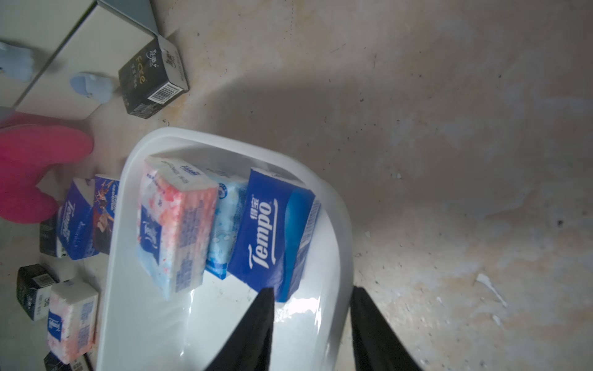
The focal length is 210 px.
> To keep clear of the white-and-blue plastic-wrapped pocket tissue packet at x=231, y=183, which way should the gripper head, left or right, from the camera's view?
Right.
> If the wrist camera were remounted upside down, on which side of the white-and-blue plastic-wrapped pocket tissue packet at x=231, y=183 would the gripper show up in its photos, right or left?
Left.
